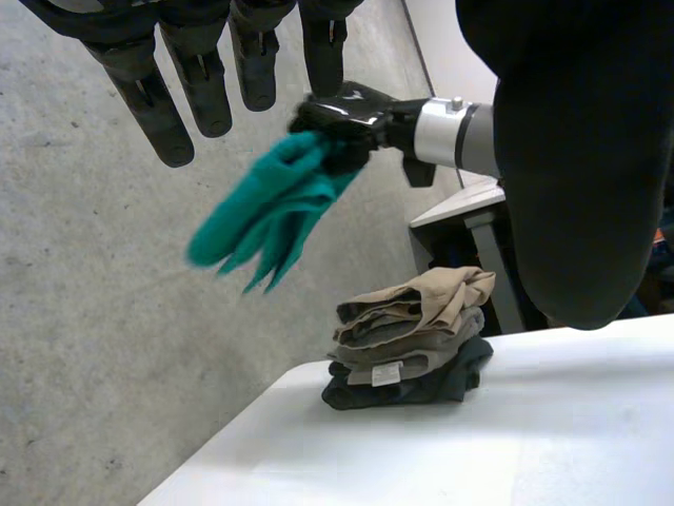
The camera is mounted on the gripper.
| the spot at pixel (407,86) ↔ the spot at pixel (483,250) distance (meters) | 1.04 |
| foreground pick, the spot at pixel (51,149) vs the spot at pixel (483,250) | spot at pixel (51,149) |
| the spot at pixel (343,210) observed depth (meters) | 1.36 |
| the spot at pixel (243,347) observed depth (meters) | 0.87 |
| farthest of the spot at pixel (370,209) and the spot at pixel (407,86) | spot at pixel (407,86) |
